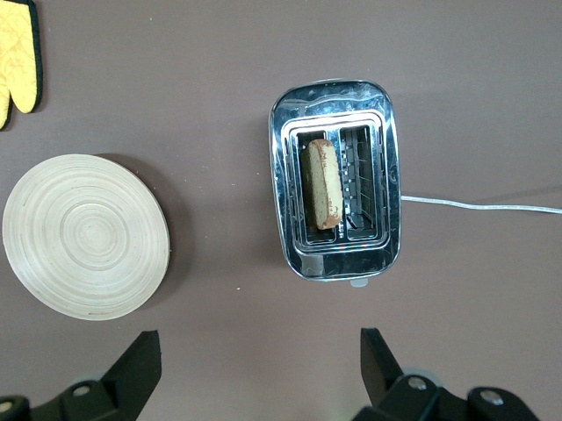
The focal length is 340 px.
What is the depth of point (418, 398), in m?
0.10
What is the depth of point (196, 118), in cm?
58.4
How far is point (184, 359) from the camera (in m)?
0.66
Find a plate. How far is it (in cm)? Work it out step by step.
Position in the image: (86, 239)
Edge pixels: (25, 176), (148, 298)
Apparent span = √((148 − 25)² + (298 − 176)²) = 173 px
Actual span ≈ 30.7 cm
Depth = focal length × actual span ÷ apparent span = 340 × 30.7 ÷ 173 = 60.3 cm
